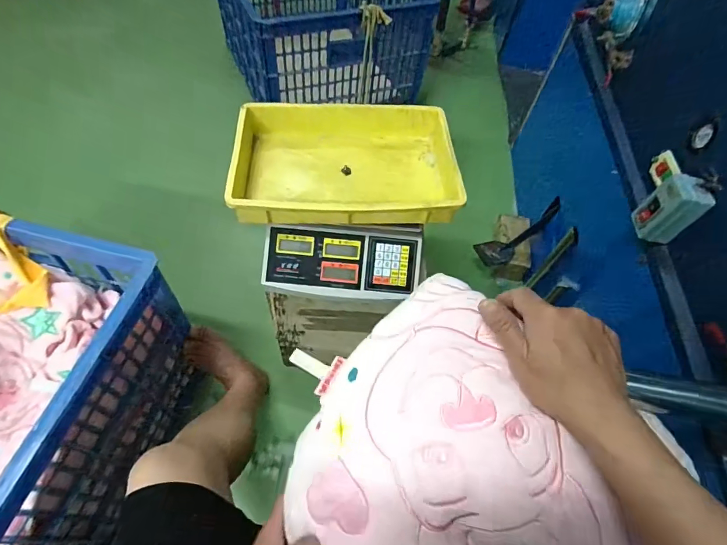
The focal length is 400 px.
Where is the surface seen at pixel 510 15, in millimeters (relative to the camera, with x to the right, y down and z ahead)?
(687, -1198, 1843)

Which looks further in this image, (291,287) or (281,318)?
(281,318)

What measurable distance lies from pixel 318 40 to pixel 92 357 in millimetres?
1153

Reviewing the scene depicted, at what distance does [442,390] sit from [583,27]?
1246 mm

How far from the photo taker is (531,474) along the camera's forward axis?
1.069 feet

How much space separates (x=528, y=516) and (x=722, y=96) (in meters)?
0.693

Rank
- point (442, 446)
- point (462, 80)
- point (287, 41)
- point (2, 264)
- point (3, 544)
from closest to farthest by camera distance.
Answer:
1. point (442, 446)
2. point (3, 544)
3. point (2, 264)
4. point (287, 41)
5. point (462, 80)

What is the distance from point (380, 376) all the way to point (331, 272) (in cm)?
33.0

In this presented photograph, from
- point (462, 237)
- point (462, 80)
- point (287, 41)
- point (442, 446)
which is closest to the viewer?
point (442, 446)

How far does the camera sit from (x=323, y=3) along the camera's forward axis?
76.99 inches

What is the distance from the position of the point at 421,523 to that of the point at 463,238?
57.48 inches

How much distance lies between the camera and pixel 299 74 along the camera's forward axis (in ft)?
4.411

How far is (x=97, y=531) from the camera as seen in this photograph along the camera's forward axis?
2.351 feet

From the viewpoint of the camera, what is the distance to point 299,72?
1.340 metres

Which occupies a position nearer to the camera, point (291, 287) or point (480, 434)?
point (480, 434)

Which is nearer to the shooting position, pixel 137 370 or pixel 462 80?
pixel 137 370

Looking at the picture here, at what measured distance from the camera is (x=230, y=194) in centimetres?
58.2

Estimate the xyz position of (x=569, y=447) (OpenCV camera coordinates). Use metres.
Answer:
(0.170, 0.144, 0.330)

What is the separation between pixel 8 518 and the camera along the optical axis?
48.6 cm

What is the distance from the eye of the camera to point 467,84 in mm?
2111

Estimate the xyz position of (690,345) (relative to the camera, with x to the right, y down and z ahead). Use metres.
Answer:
(0.472, 0.106, 0.577)

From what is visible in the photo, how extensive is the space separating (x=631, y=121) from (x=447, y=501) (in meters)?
0.855

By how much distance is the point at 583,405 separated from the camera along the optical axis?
0.305m
